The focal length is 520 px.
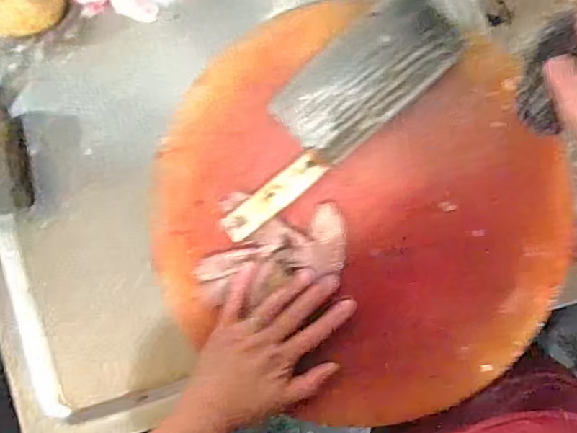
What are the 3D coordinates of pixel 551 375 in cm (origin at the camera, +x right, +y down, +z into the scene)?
(32.4, 19.6, 60.0)

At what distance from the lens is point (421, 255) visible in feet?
1.623

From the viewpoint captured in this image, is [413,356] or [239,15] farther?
[239,15]

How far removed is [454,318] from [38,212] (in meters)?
0.484

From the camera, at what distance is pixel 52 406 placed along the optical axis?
24.68 inches

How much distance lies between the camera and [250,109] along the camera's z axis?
1.807 ft

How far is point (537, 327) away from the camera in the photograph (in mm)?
450

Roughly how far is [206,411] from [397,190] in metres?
0.265

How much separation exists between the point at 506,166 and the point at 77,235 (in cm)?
49.0

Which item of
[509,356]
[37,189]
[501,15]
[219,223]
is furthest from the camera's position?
[501,15]

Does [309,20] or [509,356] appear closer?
[509,356]

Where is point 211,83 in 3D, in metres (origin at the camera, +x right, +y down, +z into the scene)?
(-0.078, -0.138, 0.563)

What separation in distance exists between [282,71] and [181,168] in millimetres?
145

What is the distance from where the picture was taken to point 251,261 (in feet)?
1.678

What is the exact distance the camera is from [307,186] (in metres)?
0.511

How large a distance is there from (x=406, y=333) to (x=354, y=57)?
276mm

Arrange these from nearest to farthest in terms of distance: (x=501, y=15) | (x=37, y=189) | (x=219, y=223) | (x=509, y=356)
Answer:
1. (x=509, y=356)
2. (x=219, y=223)
3. (x=37, y=189)
4. (x=501, y=15)

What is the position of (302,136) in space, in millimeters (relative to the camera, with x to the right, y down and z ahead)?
(16, -78, 516)

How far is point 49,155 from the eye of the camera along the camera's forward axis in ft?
2.133

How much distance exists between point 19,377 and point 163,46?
411mm

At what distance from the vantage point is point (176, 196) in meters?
0.554

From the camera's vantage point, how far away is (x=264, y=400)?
470 millimetres
